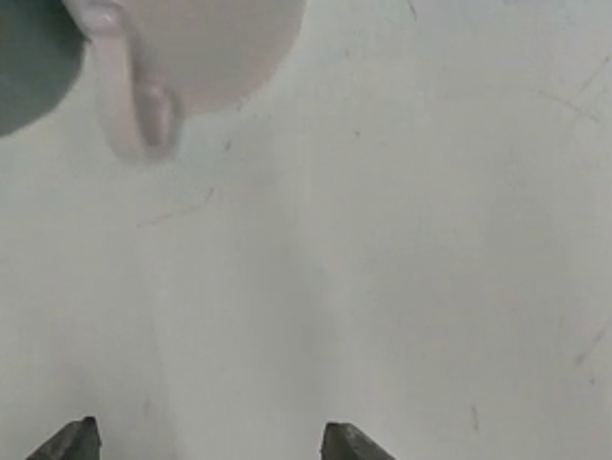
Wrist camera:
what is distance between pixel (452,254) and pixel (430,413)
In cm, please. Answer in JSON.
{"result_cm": 5.6}
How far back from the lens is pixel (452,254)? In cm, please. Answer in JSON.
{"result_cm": 30.5}
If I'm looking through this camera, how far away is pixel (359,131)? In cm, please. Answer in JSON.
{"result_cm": 32.0}
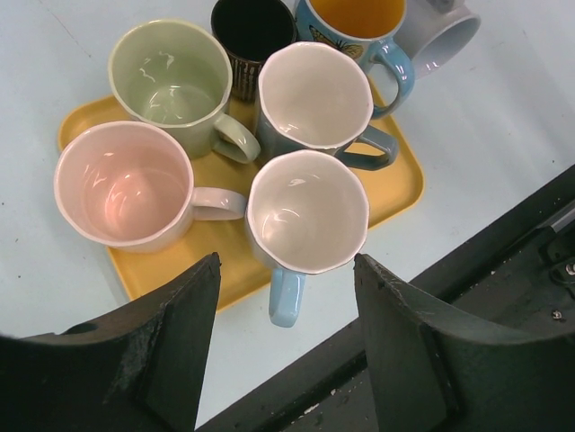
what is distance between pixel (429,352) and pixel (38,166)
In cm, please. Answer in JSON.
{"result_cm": 35.5}
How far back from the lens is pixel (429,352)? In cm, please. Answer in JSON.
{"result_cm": 7.0}
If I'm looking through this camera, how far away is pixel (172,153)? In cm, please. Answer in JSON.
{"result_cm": 25.7}
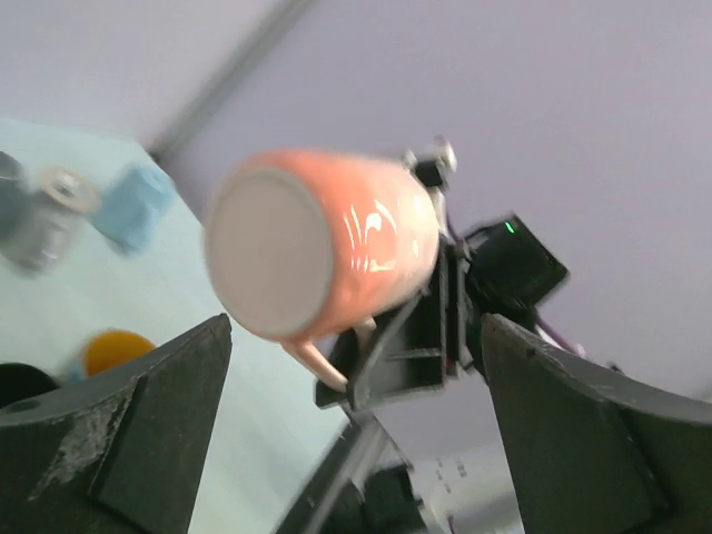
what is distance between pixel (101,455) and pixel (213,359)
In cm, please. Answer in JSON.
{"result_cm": 5.6}
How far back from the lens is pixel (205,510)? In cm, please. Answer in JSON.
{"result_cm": 48.6}
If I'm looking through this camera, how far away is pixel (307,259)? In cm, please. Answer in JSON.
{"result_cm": 17.1}
